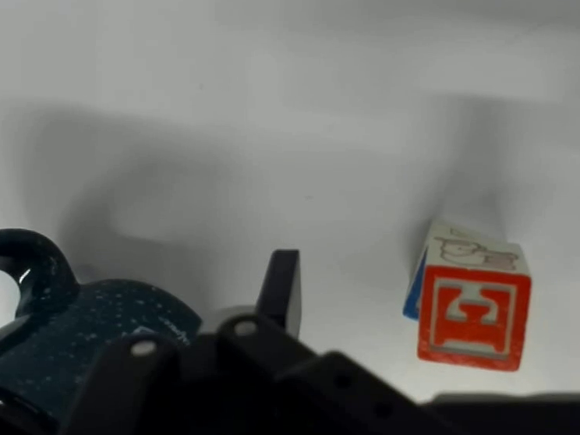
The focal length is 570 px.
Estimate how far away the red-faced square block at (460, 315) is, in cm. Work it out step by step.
Real size ≈ 2.9 cm
Endpoints: (420, 311), (525, 324)
Size in pixels = √((525 - 420)² + (324 - 311)²) = 106 px
Depth = focal length × real size / size in pixels = 570 × 2.9 / 106 = 15.6 cm
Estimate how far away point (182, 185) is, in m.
0.24
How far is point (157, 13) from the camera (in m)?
0.22
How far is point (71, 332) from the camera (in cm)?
19.9
